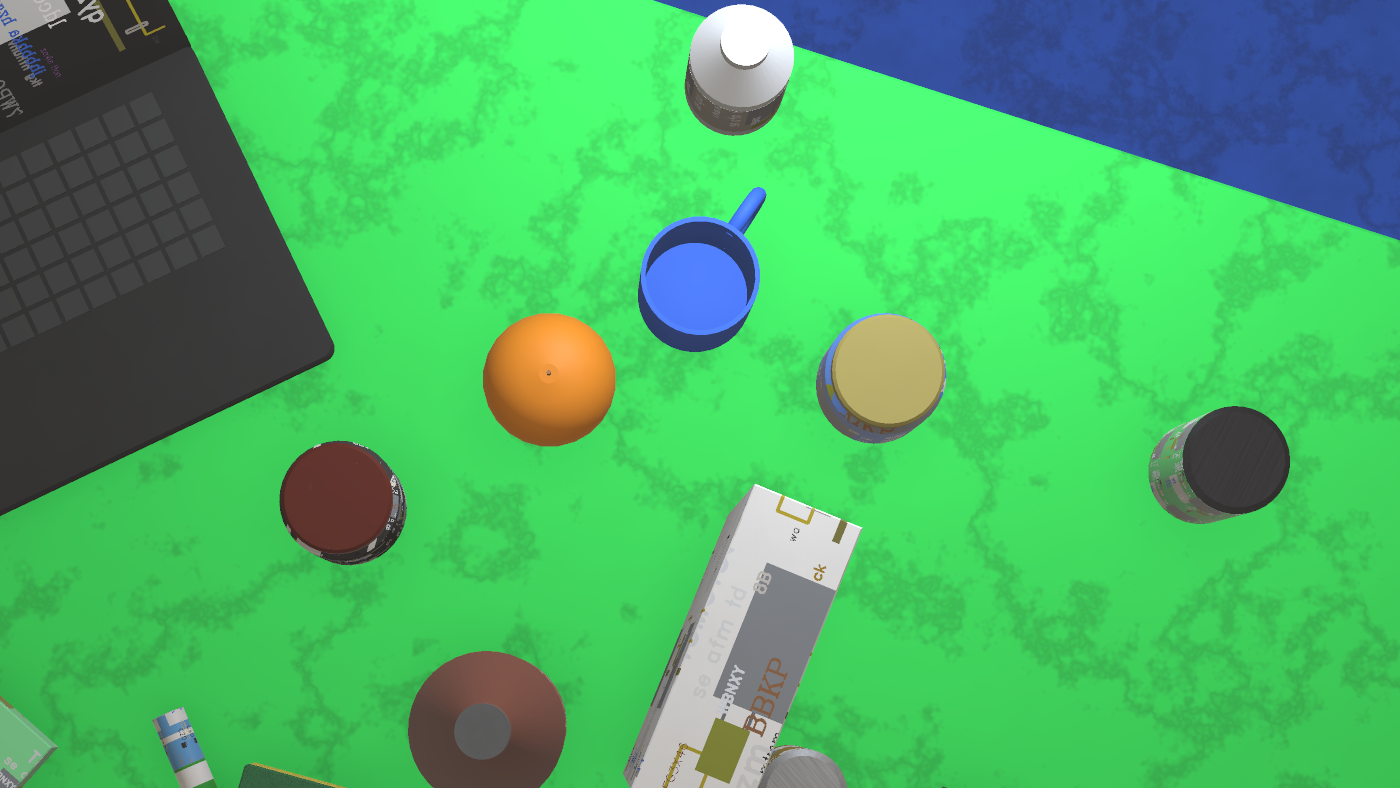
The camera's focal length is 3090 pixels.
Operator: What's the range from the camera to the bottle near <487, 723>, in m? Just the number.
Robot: 1.66
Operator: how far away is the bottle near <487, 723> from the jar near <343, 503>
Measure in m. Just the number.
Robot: 0.25
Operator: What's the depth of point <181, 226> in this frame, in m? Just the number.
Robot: 1.98
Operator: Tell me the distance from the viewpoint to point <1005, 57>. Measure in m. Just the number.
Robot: 2.90
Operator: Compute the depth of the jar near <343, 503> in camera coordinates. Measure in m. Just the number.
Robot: 1.86
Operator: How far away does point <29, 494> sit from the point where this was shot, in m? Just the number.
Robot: 1.96
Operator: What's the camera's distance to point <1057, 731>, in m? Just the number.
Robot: 1.98
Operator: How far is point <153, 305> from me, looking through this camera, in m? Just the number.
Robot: 1.97
